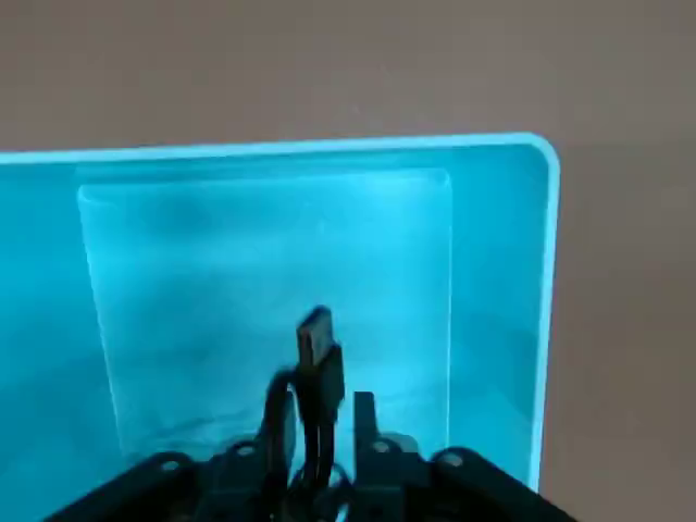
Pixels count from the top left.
side offset from the jaws to the blue box at (273, 250) (centimeters): left by 3.7
fingertips to the blue box at (273, 250) along approach axis (centimeters): 10.2
fingers-to-blue box at (273, 250) vertical offset, gripper frame (centimeters): up by 5.0
